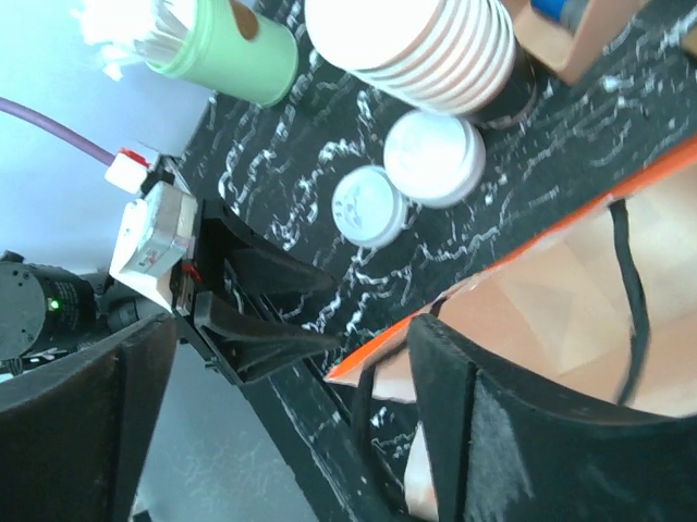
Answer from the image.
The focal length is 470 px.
What's the camera's distance to the point at column 183, row 246?
Answer:
10.3 inches.
What's the extra depth of the point at column 227, row 141 beyond the point at column 604, row 91?
Answer:
11.2 inches.
How far from the camera would you say the point at column 633, row 384 is?
Answer:
14.9 inches.
Give me the depth of the point at column 186, row 255.
Answer:
12.1 inches.
Tell me the distance from the camera to the point at column 559, row 283.
Answer:
15.8 inches.
how far away is the point at column 423, row 170 from the camera in this shot
Answer:
17.7 inches.
Can you estimate how far the point at column 423, row 170 is from the point at column 559, row 283?
Answer:
6.1 inches.
